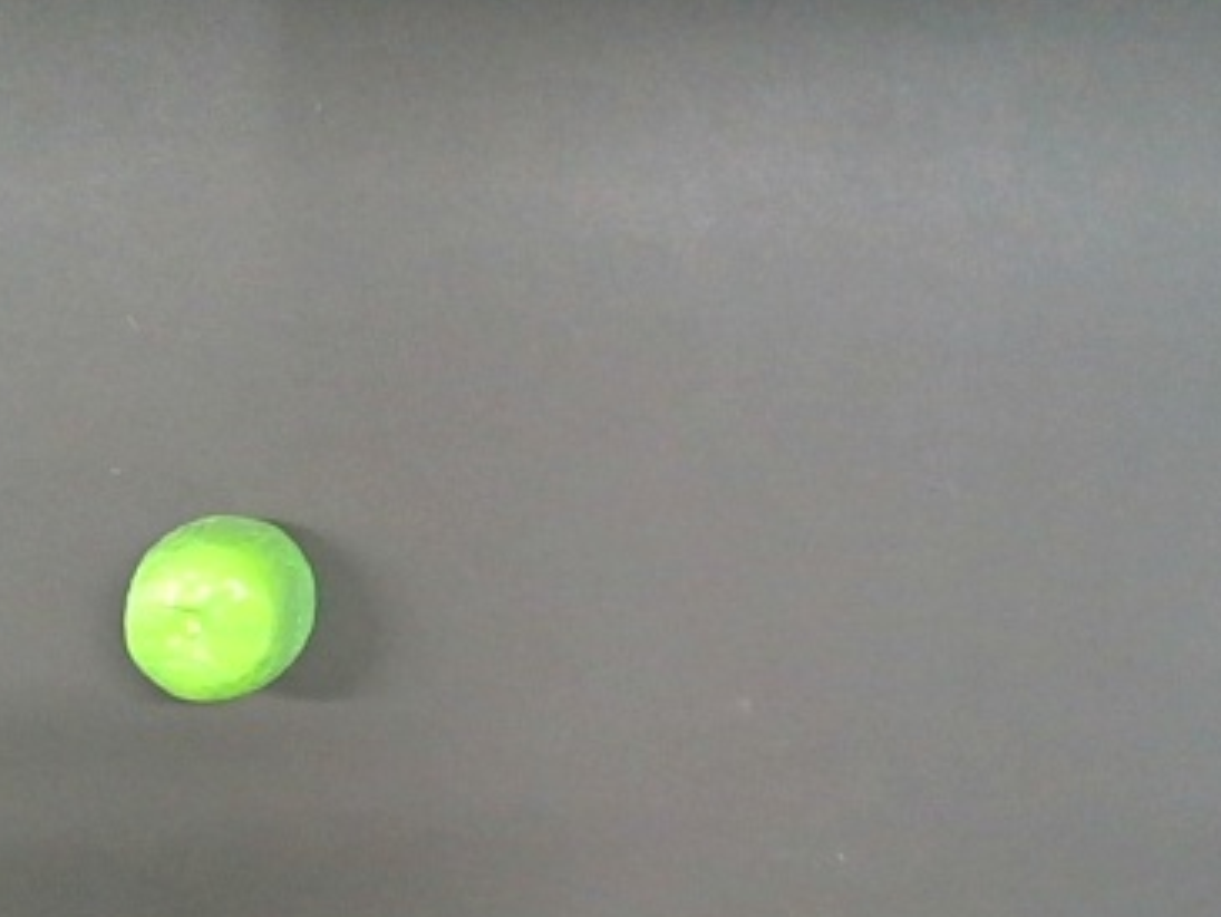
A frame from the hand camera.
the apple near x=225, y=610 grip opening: 0.078 meters
